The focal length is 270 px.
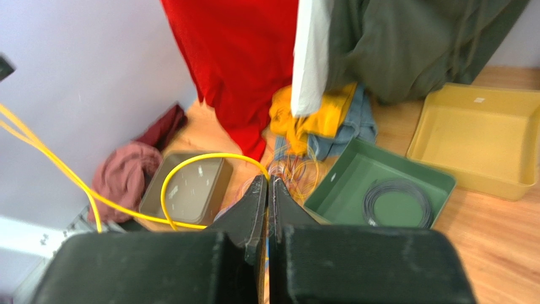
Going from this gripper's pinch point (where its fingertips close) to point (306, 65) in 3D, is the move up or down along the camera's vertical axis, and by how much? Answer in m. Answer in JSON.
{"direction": "up", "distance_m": 0.137}

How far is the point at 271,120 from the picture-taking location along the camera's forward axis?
2.319ft

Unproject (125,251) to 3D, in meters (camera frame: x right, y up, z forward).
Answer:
(-0.017, -0.012, 0.033)

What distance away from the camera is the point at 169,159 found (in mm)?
739

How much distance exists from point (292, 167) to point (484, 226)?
369mm

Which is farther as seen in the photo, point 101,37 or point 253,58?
point 101,37

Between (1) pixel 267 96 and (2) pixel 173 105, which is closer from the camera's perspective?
(1) pixel 267 96

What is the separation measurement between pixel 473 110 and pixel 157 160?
2.574ft

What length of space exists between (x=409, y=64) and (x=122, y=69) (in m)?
0.735

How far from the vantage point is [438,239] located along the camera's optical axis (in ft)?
0.110

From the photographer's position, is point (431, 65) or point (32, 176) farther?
point (32, 176)

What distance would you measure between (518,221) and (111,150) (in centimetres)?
96.0

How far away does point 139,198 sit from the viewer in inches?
27.67

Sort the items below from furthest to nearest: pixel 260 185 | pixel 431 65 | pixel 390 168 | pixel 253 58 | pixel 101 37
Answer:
pixel 101 37
pixel 253 58
pixel 390 168
pixel 431 65
pixel 260 185

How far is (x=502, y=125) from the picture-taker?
1.763ft

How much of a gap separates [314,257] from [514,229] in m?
0.576

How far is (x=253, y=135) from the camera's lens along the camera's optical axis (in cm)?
71.2

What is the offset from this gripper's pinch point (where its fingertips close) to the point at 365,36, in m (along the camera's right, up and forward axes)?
(0.128, 0.165, 0.198)

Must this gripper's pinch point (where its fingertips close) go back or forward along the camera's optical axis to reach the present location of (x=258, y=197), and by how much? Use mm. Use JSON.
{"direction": "back", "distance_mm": 42}

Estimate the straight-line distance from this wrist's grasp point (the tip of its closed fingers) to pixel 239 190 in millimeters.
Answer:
520

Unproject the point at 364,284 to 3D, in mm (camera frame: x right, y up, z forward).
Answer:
(11, -15, 30)

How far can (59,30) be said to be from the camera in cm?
64.1

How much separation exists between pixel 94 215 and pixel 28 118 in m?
0.293

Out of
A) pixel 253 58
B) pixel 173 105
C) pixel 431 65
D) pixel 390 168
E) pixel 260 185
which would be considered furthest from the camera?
pixel 173 105

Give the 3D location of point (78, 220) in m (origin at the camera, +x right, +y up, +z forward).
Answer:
(-0.543, -0.201, 0.779)

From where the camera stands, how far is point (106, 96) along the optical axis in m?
0.760

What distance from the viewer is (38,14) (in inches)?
23.82
